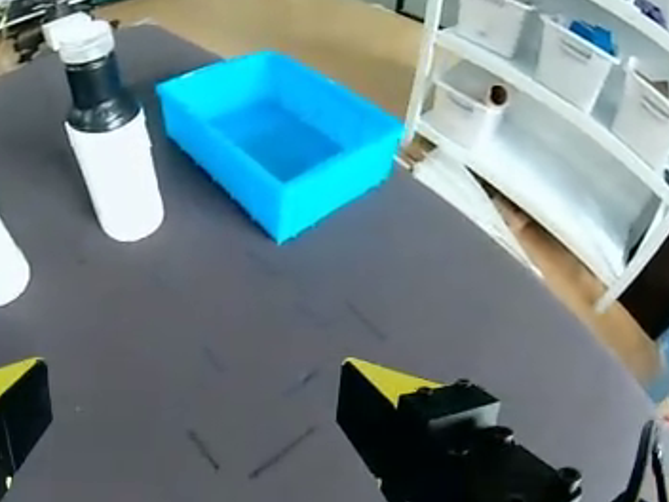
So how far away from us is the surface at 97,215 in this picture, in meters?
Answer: around 0.322m
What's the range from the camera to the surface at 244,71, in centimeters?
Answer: around 46.1cm
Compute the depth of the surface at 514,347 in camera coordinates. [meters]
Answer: around 0.337m
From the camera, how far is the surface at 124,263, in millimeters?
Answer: around 322mm
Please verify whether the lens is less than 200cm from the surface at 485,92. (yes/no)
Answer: yes
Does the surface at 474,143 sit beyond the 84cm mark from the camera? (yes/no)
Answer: yes
